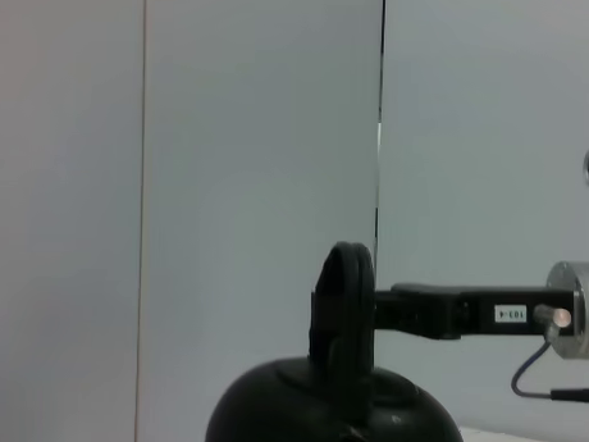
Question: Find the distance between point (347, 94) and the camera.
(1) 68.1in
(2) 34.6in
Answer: 2

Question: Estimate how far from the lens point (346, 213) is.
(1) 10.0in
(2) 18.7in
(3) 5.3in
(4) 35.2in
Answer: 4

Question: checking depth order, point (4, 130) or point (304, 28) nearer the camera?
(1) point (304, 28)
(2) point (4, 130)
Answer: 2

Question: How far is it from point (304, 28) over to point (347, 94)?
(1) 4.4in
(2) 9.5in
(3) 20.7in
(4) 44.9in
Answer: 1

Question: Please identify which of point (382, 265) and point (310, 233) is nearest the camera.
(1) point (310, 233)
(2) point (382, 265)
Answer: 1

